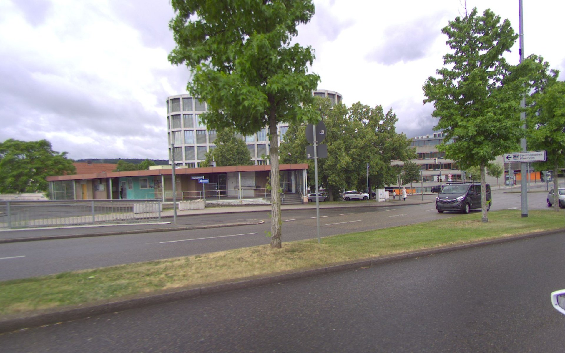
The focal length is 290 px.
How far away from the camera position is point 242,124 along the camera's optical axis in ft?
19.8

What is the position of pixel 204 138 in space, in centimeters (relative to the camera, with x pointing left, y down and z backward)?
(1864, -896, -6737)

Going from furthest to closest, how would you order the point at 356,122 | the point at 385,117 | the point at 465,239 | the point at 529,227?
the point at 385,117 → the point at 356,122 → the point at 529,227 → the point at 465,239

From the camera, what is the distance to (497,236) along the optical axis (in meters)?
7.53

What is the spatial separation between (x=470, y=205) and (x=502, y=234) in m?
14.1

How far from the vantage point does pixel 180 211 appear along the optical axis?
19.6m

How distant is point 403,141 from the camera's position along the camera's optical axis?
109 feet

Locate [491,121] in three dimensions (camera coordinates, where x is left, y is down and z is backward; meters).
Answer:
(-7.00, -1.85, -9.81)

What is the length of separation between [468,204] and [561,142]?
6.81 metres

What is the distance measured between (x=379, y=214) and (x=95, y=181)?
33.2 metres

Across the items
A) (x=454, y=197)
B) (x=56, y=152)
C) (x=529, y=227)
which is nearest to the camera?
(x=529, y=227)

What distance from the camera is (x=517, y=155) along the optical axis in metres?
13.6

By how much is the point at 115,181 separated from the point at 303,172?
76.6ft

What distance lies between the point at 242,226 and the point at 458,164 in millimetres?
9101

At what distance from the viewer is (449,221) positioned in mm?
11030

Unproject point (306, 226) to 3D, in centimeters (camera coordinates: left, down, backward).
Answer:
(-88, 189, -1180)

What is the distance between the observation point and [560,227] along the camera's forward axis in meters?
9.52

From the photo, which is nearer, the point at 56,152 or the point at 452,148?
the point at 452,148

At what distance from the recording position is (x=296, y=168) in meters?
31.6

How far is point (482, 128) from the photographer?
33.4ft

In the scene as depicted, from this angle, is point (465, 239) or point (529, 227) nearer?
point (465, 239)

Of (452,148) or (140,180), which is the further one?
(140,180)

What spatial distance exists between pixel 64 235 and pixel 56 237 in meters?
0.38
